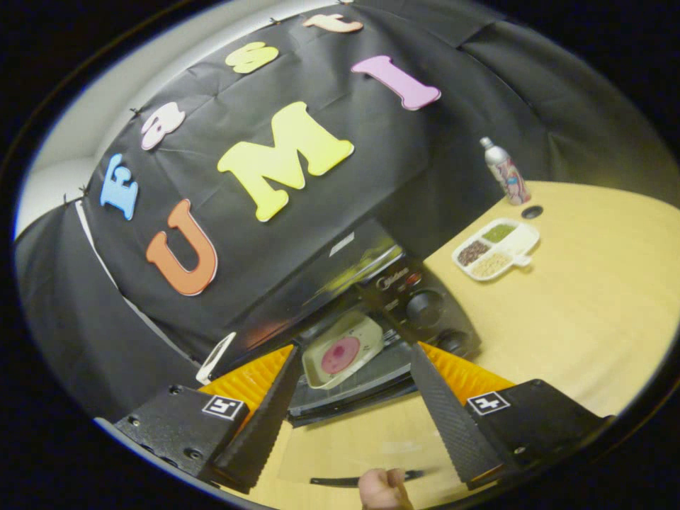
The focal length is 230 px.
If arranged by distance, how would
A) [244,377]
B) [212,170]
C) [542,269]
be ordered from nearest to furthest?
[244,377] → [542,269] → [212,170]

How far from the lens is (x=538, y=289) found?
221mm

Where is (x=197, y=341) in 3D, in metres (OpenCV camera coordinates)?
(-0.497, 0.331, 0.620)

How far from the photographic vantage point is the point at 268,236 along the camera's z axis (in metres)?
0.606

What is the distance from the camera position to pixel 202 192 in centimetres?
60.1

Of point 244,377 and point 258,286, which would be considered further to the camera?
point 258,286

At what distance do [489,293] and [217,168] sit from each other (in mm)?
785

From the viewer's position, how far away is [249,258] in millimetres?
610

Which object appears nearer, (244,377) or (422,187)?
(244,377)

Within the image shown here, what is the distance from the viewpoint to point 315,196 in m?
0.604

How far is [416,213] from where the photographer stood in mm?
604

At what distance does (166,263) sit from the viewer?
23.98 inches

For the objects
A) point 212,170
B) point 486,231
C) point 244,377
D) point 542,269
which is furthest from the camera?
point 212,170

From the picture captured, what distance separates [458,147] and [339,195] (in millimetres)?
412

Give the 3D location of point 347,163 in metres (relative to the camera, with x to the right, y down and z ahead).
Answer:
(0.019, -0.288, 0.588)

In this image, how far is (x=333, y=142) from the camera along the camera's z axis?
57.4cm

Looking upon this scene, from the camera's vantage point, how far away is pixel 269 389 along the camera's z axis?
0.280ft

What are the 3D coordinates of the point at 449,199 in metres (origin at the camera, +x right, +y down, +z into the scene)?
(0.317, -0.187, 0.592)

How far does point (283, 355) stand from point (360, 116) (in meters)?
0.698

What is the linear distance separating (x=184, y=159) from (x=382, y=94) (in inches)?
27.77

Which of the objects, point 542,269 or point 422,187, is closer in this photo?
point 542,269

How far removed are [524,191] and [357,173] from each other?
451 millimetres

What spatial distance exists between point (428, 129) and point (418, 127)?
0.030m
